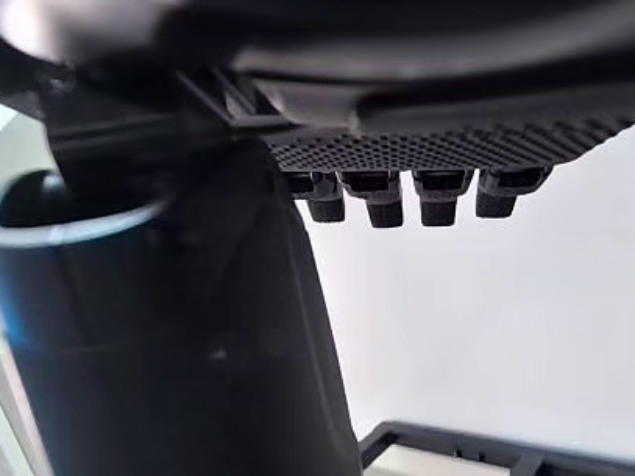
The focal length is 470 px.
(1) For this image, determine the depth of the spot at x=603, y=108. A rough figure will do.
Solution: 5 cm
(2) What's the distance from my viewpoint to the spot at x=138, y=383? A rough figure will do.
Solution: 5 cm
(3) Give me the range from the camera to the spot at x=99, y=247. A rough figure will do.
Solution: 4 cm
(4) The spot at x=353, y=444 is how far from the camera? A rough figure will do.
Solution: 8 cm
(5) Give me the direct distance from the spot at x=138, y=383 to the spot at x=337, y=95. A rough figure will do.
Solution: 3 cm
